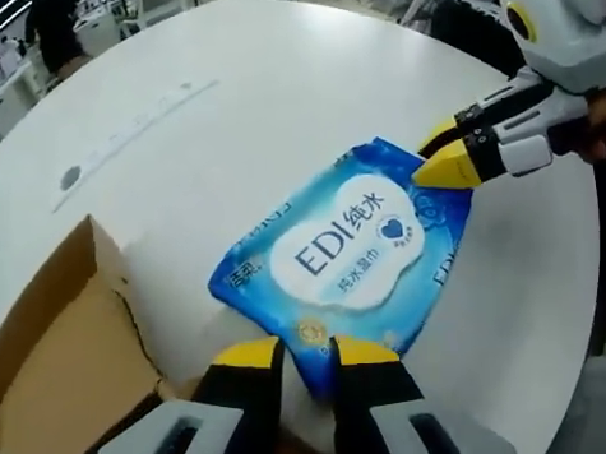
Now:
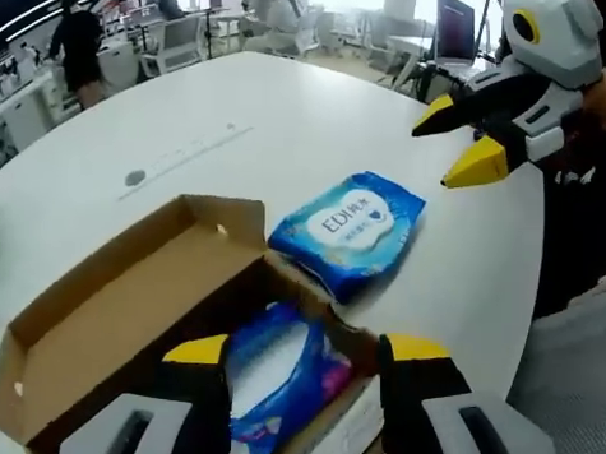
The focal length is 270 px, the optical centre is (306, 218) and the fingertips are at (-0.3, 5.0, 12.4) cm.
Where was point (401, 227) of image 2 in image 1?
[437, 251]
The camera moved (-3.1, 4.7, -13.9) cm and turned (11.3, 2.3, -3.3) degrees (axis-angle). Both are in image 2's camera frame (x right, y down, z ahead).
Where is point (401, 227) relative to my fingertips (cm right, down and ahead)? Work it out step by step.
Match in image 1: (437, 251)
Lens distortion: significant, but it mostly cancels in the depth
With the camera's turn undone = (437, 251) rotated by (-11.3, -2.3, 3.3) degrees = (426, 314)
Disparity in y = 314 - 227 = 87 px
Pixels from centre = 314 - 218 = 96 px
Depth = (focal length * move down - pixels from centre * move ahead) / disparity = (270 * 4.7 - 96 * (-13.9)) / 87 = (1269 - (-1334.4)) / 87 = 2603.4 / 87 = 29.9 cm
Right of the camera: about 11.0 cm
Down from the camera: about 1.0 cm
From the fingertips = (right, down, depth) - fingertips = (11.0, 1.0, 29.9) - (-0.3, 5.0, 12.4) = (11.3, -4.0, 17.5) cm
Between the fingers? no
